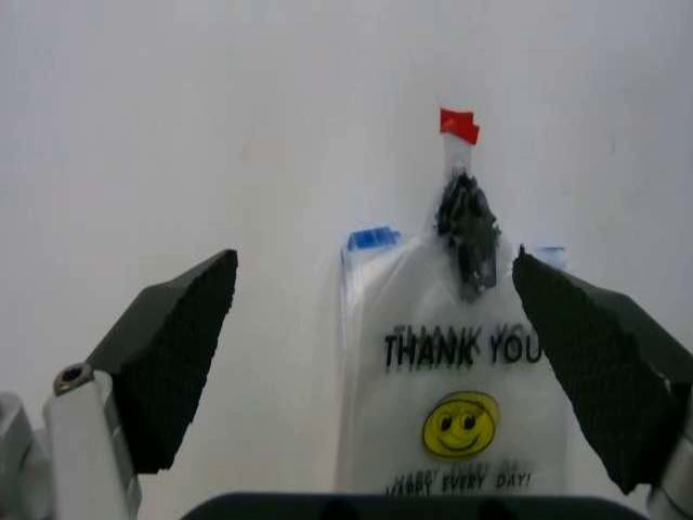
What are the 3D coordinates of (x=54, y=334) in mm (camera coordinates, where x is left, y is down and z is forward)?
(329, 61, 391)

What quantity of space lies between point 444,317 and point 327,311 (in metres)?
0.15

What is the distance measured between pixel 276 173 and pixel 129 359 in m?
0.37

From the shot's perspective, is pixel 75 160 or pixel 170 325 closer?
pixel 170 325

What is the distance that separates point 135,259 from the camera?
404 millimetres

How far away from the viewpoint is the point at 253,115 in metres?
0.42

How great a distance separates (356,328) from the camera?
403 millimetres

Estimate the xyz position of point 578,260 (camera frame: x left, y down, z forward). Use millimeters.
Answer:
(-358, -2, 535)

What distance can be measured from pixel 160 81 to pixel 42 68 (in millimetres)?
116

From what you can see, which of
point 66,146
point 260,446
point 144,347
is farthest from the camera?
point 260,446

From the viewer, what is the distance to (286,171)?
43.2cm

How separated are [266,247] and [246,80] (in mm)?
151

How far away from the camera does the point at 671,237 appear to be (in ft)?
1.87

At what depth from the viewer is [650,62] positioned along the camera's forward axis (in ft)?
1.75

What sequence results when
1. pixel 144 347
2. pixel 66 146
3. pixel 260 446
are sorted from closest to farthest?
pixel 144 347 → pixel 66 146 → pixel 260 446

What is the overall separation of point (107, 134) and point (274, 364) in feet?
0.91

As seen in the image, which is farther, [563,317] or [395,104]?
[395,104]

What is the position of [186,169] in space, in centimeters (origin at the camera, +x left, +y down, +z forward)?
(18.6, -8.1, 40.8)

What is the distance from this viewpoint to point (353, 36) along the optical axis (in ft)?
1.44

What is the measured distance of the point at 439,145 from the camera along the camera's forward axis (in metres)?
0.47

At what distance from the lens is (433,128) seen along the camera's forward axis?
46.9 cm

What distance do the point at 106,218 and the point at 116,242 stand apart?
0.073 ft

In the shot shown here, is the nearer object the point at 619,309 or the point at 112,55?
the point at 619,309
